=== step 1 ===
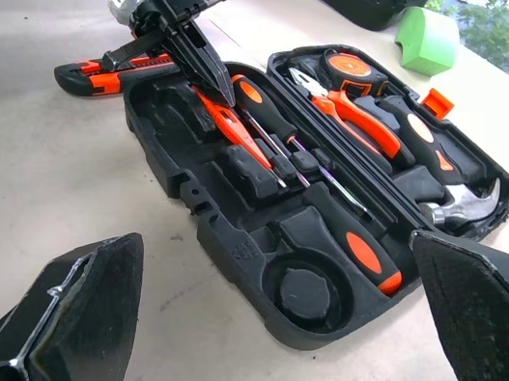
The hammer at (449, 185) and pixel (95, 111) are 30.7 cm apart.
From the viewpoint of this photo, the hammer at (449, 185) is 34.0 cm away.
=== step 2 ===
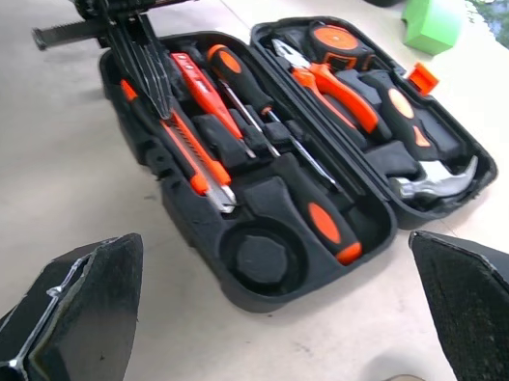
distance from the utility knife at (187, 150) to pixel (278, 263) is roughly 10.3 cm
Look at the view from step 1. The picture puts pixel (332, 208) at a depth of 27.5 cm.
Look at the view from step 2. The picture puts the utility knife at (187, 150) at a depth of 27.3 cm.
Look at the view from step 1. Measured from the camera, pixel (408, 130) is 36.4 cm away.
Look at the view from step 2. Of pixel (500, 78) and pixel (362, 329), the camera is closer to pixel (362, 329).
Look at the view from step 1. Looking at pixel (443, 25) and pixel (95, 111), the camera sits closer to pixel (95, 111).
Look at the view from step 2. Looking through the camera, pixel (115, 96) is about 28.5 cm away.
